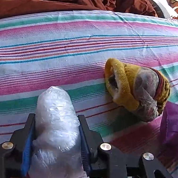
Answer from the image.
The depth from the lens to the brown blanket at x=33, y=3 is 0.211 m.
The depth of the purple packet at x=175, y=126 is 0.124 m.
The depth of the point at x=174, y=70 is 0.225 m.
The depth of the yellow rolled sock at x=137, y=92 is 0.120 m.
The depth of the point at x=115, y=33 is 0.227 m.
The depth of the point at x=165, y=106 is 0.144 m.
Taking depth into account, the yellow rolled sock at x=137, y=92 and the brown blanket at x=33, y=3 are 0.226 m apart.
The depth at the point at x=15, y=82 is 0.134 m.
